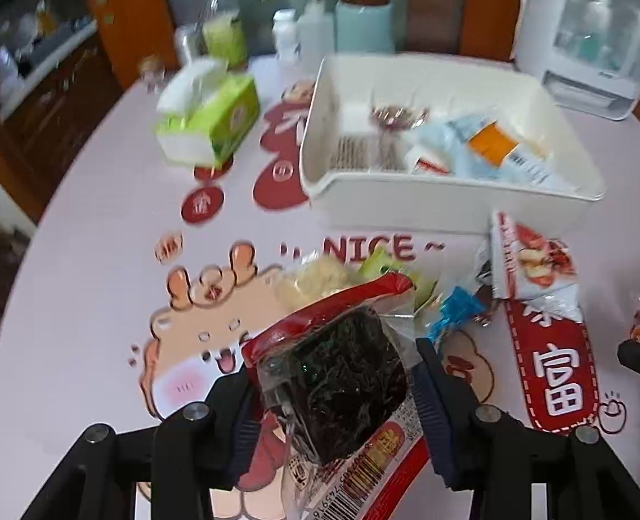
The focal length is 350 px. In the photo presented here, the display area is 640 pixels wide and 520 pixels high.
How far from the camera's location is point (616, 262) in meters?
0.312

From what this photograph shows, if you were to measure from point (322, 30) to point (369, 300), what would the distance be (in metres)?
0.549

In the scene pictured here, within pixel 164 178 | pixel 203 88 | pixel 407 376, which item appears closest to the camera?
pixel 407 376

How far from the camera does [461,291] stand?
295 millimetres

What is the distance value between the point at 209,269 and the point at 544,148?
44.5cm

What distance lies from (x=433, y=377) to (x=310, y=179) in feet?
0.857

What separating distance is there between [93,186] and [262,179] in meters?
0.284

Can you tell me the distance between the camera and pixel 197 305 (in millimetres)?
327

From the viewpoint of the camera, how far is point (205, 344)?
0.306 metres

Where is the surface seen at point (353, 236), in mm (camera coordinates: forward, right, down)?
(358, 34, -25)

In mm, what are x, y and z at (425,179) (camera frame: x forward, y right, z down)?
(280, 90, -68)

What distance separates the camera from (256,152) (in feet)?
1.448

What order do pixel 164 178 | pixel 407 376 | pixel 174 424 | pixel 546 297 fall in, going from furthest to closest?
pixel 164 178 → pixel 546 297 → pixel 407 376 → pixel 174 424

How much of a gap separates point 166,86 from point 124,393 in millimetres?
584

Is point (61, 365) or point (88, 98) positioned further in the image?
point (88, 98)

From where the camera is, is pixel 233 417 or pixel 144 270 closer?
pixel 233 417

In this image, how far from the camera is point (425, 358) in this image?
99 mm

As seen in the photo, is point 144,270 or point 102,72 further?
point 102,72

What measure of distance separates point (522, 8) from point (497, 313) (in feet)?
1.929

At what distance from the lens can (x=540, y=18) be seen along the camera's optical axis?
1.264 ft

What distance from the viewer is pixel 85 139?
127.9 cm

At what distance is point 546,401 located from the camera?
0.247 meters

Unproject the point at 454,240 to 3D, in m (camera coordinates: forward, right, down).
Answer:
(0.346, 0.141, -0.021)
